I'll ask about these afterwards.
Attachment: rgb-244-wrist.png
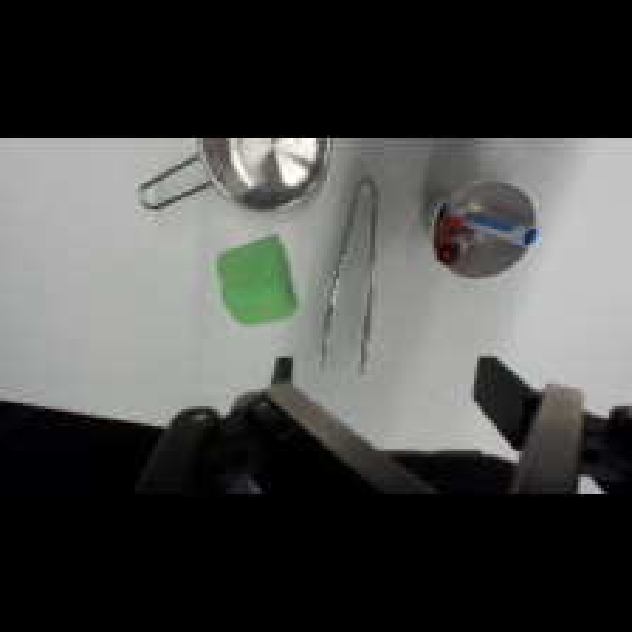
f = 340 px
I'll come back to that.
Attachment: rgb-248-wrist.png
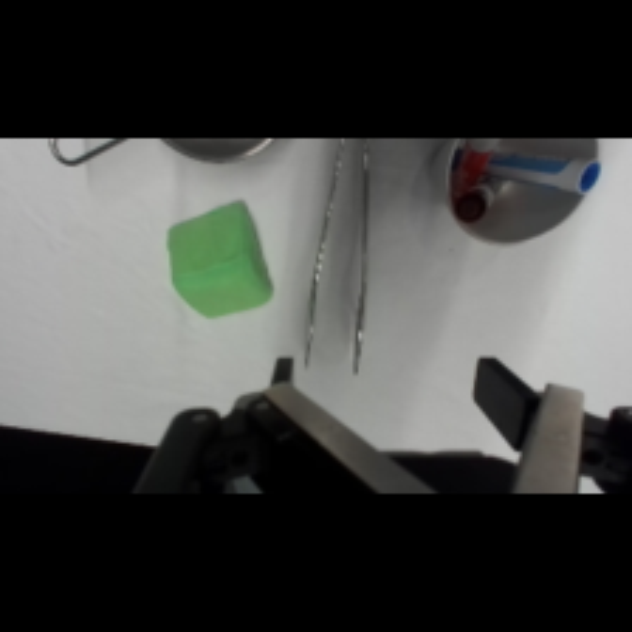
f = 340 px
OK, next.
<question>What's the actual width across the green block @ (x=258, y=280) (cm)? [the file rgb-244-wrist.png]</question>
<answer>8.2</answer>
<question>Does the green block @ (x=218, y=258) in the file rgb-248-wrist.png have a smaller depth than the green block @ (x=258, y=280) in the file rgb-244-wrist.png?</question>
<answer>yes</answer>
